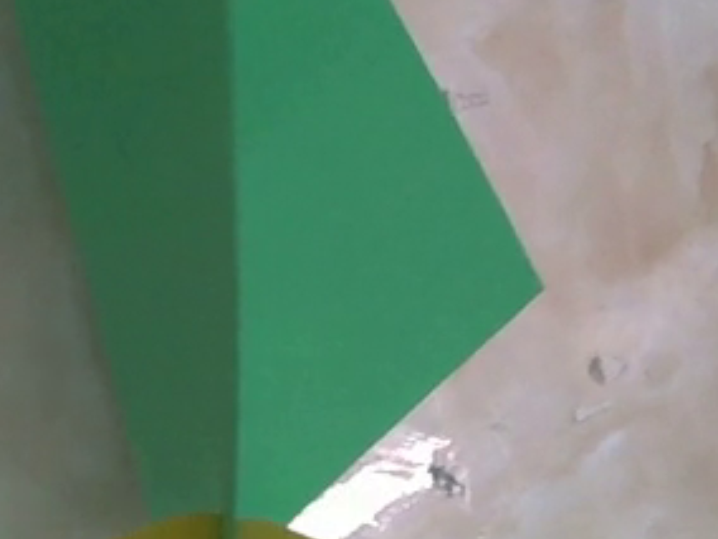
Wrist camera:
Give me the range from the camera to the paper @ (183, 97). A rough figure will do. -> 18cm.
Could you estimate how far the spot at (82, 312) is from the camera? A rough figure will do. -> 18cm.
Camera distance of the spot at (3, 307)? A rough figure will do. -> 17cm.
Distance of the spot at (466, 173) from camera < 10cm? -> No.
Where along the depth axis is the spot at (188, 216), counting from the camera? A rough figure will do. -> 18cm.
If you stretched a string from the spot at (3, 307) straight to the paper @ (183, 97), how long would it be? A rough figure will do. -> 5cm.
